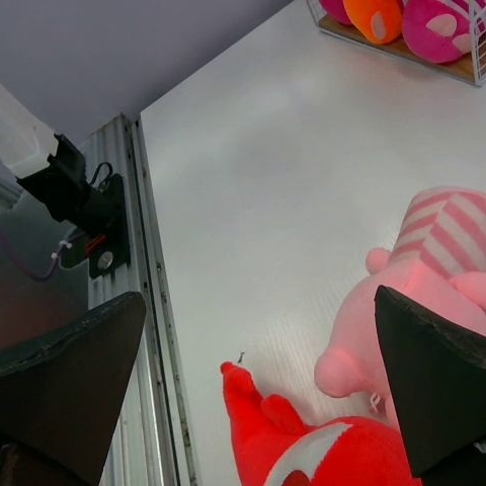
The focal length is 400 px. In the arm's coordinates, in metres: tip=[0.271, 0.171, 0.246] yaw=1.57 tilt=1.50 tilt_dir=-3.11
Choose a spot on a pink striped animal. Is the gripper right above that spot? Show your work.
Pink striped animal: at (453, 263)
Where the gripper would land: (372, 406)
Error right in the image ≈ 0.077 m
Error up in the image ≈ 0.085 m
Image right, in the arm's axes = (cos(yaw), sin(yaw)) = (cos(1.57), sin(1.57)) = (0.001, 1.000)
Image up, in the arm's axes = (-sin(yaw), cos(yaw)) = (-1.000, 0.001)
Move = error right × image right + error up × image up = 0.077 × (0.001, 1.000) + 0.085 × (-1.000, 0.001) = (-0.085, 0.077) m
Goal = tip + move = (0.271, 0.171) + (-0.085, 0.077) = (0.186, 0.248) m
Distance to move = √((-0.085)² + 0.077²) = 0.115 m
Lined up (within 0.02 m)? 0.115 ≥ 0.02, so no
